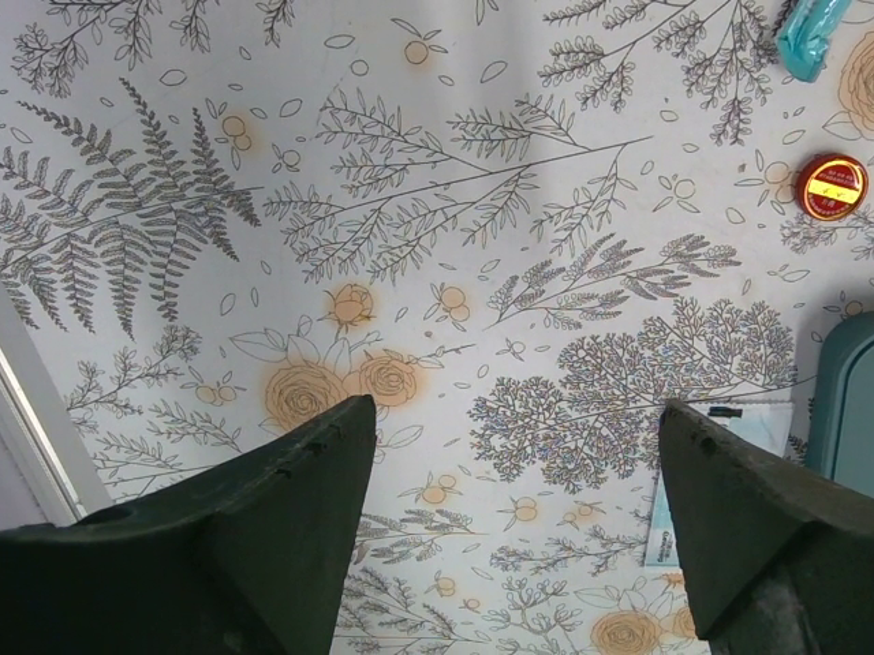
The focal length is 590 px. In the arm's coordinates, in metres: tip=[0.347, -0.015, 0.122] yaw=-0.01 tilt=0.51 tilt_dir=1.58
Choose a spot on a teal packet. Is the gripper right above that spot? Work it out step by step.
Teal packet: at (806, 62)
Going straight down, the gripper lands at: (518, 285)
Offset right in the image ≈ 0.104 m
Offset up in the image ≈ 0.088 m
Image right, in the arm's axes = (cos(yaw), sin(yaw)) = (cos(-0.01), sin(-0.01)) = (1.000, -0.010)
Image up, in the arm's axes = (-sin(yaw), cos(yaw)) = (0.010, 1.000)
Move = offset right · image right + offset up · image up = 0.104 · (1.000, -0.010) + 0.088 · (0.010, 1.000) = (0.105, 0.087) m
Target = tip + move = (0.347, -0.015) + (0.105, 0.087) = (0.452, 0.072) m
Distance to move = √(0.105² + 0.087²) = 0.136 m
Lined up (within 0.02 m)? 0.136 ≥ 0.02, so no
